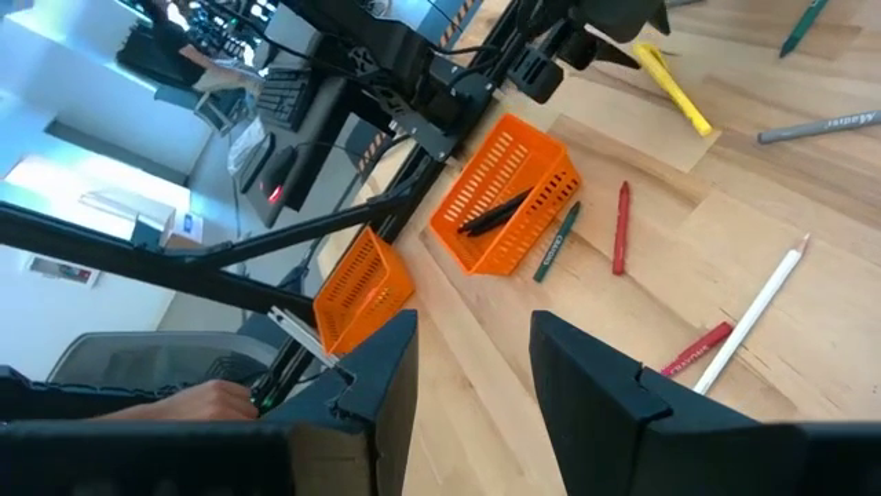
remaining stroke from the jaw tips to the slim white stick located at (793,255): 18 centimetres
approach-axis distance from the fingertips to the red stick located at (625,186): 30 centimetres
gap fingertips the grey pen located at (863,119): 34 centimetres
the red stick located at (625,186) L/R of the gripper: right
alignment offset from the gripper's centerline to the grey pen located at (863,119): 27 centimetres right, 4 centimetres up
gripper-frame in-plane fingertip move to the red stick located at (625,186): 16 centimetres right, 3 centimetres down
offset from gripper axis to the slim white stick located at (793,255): 22 centimetres right, 5 centimetres down
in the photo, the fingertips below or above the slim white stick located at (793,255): below
